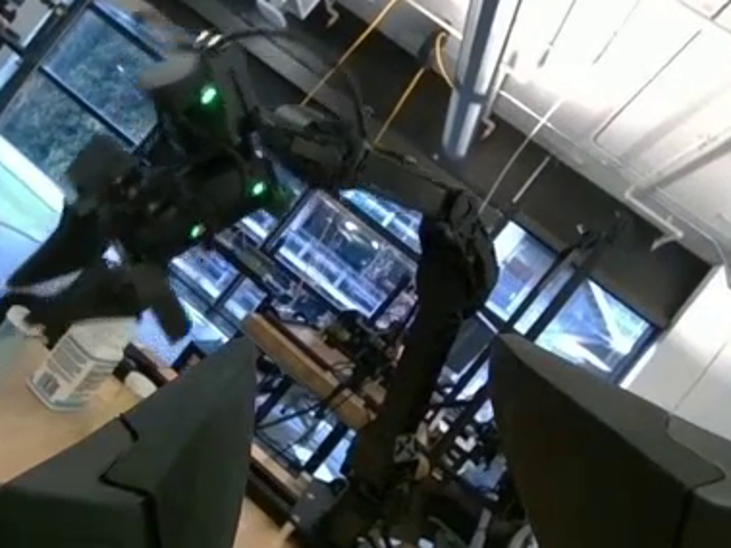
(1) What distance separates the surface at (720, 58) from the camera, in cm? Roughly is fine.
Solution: about 293 cm
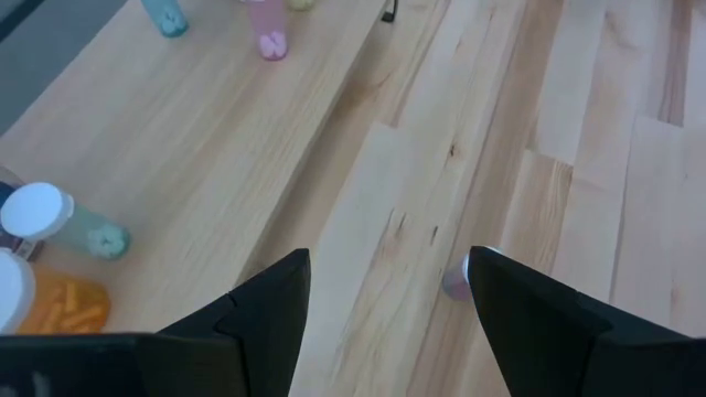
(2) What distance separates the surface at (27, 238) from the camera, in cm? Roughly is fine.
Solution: about 16 cm
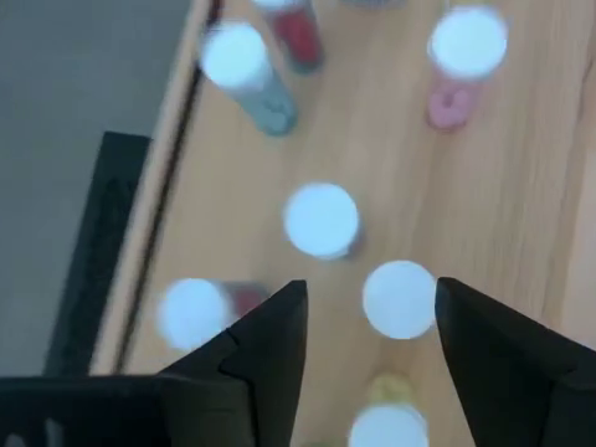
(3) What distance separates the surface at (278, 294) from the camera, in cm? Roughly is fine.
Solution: about 10 cm
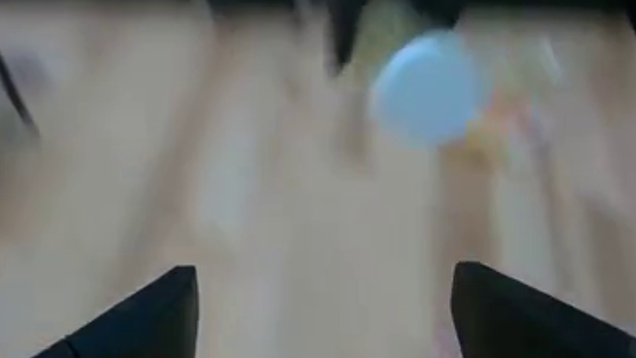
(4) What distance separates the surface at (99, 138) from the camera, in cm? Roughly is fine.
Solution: about 46 cm
